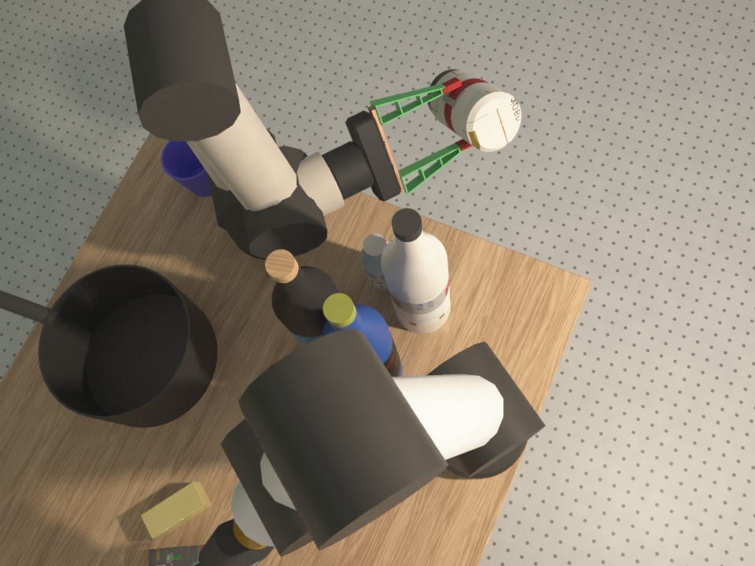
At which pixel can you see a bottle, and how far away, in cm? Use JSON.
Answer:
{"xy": [416, 274], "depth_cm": 79.3}

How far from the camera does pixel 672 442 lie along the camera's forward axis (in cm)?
150.5

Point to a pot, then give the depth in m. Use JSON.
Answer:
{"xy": [123, 347], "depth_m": 1.031}

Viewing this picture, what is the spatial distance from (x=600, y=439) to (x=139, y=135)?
1.349m

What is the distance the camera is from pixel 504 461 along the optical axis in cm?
89.4

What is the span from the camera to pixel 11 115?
195.4cm

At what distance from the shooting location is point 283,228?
839 mm

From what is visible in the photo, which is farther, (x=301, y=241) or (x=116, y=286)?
(x=116, y=286)

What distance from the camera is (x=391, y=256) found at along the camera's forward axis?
79.8 centimetres

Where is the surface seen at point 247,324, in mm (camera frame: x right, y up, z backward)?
(-184, -58, -1025)

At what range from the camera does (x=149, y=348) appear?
102.6 cm

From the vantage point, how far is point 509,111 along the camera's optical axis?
2.843ft

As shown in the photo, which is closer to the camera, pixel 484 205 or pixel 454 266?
pixel 454 266

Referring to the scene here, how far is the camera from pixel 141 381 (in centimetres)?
101.2

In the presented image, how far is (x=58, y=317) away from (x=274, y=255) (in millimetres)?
398

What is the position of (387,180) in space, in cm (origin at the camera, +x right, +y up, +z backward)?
(1.2, 12.9, -91.0)

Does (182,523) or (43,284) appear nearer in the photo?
(182,523)

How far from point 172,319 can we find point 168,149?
9.59 inches

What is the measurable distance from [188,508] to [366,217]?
462 millimetres
